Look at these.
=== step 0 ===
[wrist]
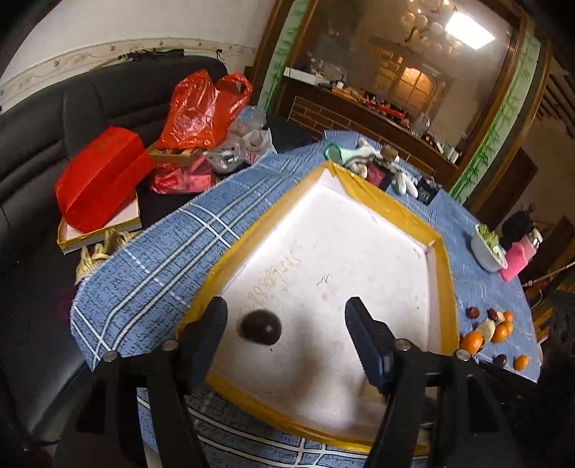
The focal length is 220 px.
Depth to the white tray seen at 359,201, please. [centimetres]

about 33.2 cm

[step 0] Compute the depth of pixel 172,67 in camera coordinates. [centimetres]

about 71.1 cm

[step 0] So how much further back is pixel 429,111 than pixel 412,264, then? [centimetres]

about 70.5 cm

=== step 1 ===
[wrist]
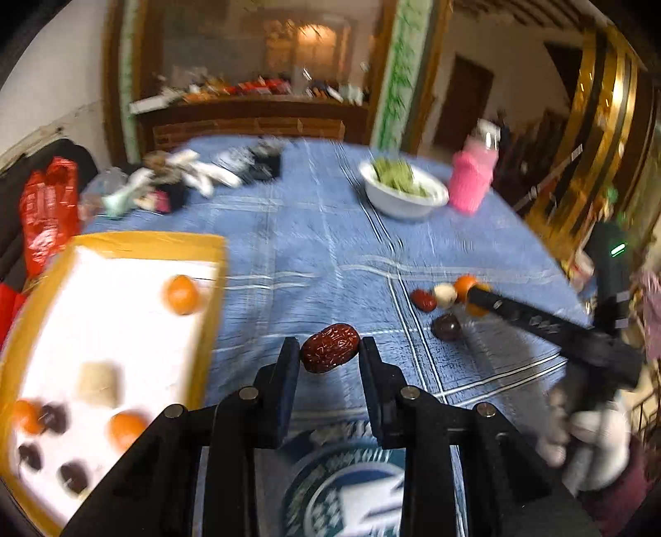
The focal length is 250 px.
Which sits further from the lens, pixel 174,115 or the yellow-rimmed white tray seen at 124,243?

pixel 174,115

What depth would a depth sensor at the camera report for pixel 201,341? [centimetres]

about 16.2 cm

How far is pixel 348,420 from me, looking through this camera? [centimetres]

about 16.7 cm

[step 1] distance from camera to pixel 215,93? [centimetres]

about 88.1 cm

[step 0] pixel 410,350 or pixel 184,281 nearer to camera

pixel 410,350

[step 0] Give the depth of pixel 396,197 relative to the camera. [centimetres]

about 42.2 cm

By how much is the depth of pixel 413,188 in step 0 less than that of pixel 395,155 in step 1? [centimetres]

17.8 cm

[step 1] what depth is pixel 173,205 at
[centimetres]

about 31.0 cm

